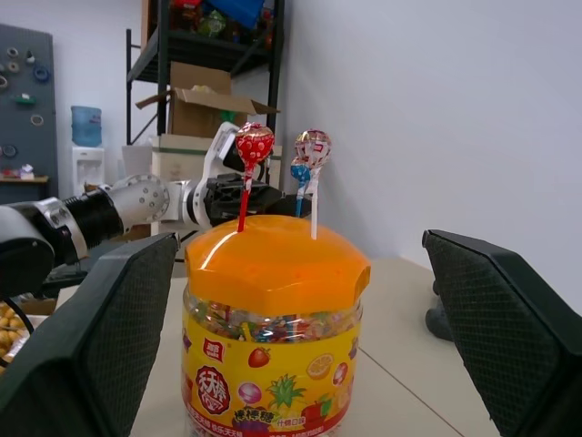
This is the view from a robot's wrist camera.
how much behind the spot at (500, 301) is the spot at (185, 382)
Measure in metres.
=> 0.208 metres.
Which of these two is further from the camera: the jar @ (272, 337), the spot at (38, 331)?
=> The jar @ (272, 337).
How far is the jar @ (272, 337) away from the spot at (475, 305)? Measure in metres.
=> 0.184 metres.
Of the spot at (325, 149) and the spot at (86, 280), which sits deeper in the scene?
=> The spot at (325, 149).
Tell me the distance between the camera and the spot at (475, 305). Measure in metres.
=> 0.076 metres.
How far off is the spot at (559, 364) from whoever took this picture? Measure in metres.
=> 0.056 metres.
